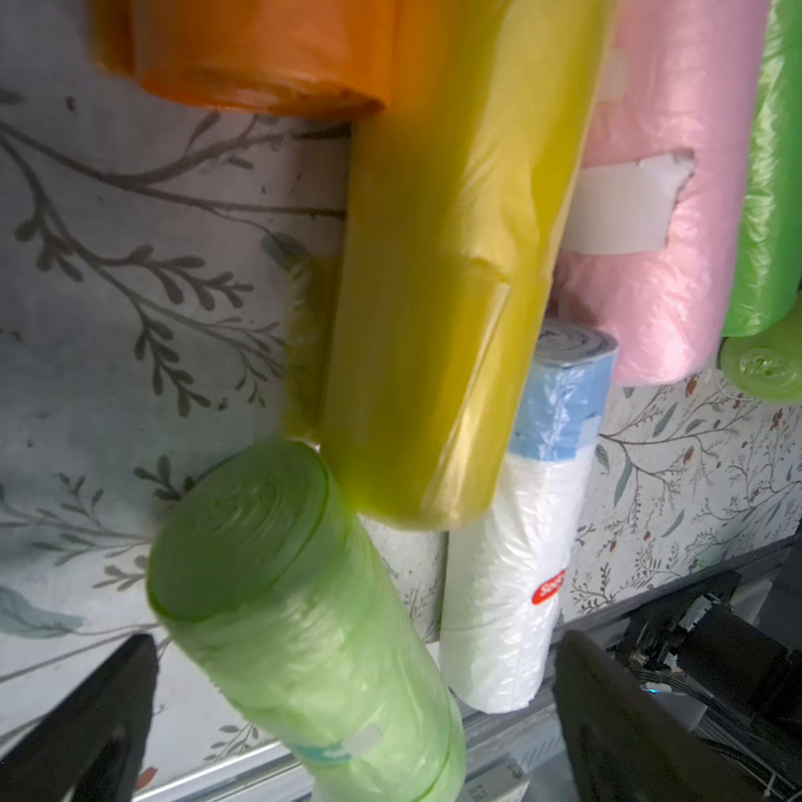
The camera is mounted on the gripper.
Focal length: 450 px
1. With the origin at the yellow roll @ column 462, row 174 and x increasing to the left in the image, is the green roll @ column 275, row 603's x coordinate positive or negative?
Positive.
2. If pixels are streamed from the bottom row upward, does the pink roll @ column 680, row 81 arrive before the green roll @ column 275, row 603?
No.
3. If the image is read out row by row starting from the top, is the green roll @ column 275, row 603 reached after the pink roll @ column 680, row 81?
Yes.
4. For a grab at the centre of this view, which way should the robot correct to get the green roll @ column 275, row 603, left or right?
Left.
